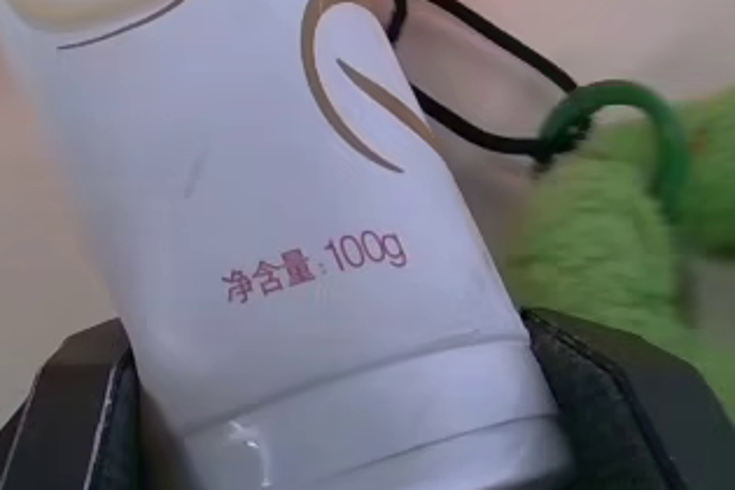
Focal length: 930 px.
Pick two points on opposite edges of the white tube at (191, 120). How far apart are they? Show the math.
Physical size ≈ 3.6 cm
Edges: (61, 165), (390, 52)
Size in pixels = sqrt((390 - 61)^2 + (165 - 52)^2) = 348 px
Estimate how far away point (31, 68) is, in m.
0.096
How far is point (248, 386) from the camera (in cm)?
7.8
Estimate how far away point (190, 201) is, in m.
0.084
